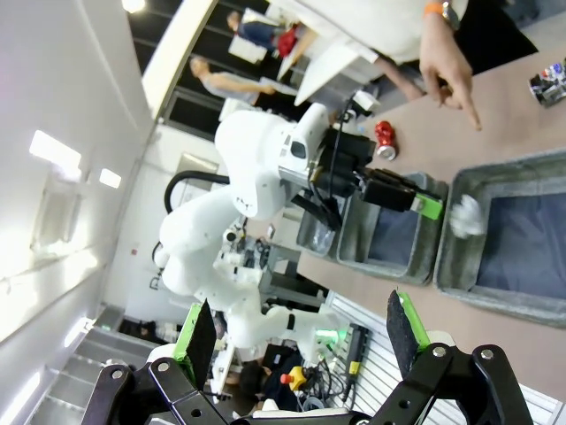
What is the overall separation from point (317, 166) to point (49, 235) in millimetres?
2959

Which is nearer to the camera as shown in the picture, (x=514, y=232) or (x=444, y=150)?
(x=514, y=232)

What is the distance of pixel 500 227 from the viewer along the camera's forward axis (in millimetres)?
472

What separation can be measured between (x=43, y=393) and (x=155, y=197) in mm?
4005

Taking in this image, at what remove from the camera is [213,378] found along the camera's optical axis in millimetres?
2105

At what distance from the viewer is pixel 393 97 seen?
2726mm

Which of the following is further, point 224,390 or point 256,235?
point 256,235

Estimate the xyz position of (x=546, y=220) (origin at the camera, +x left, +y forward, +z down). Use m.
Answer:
(-0.414, 0.385, 0.002)

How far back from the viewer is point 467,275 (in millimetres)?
506

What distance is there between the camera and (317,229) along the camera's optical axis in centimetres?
118.4

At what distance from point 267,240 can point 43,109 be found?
191.1cm

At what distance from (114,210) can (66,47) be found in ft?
10.845

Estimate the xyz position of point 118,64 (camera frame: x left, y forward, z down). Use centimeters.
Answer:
(173.5, 291.6, -165.7)

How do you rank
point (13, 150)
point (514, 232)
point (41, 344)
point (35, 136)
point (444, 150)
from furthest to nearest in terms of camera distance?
point (41, 344) > point (35, 136) > point (13, 150) > point (444, 150) > point (514, 232)

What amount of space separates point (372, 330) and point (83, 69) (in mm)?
2842

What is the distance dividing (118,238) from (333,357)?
17.585 feet

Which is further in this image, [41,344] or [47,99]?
[41,344]

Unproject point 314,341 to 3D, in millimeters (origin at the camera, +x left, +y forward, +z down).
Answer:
(-116, 1075, 424)

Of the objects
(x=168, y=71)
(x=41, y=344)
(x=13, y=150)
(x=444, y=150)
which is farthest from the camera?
(x=168, y=71)

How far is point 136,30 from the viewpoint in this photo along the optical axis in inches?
168.16

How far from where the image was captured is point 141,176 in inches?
220.67

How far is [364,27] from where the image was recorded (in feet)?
2.257

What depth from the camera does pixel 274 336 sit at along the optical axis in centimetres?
104.8
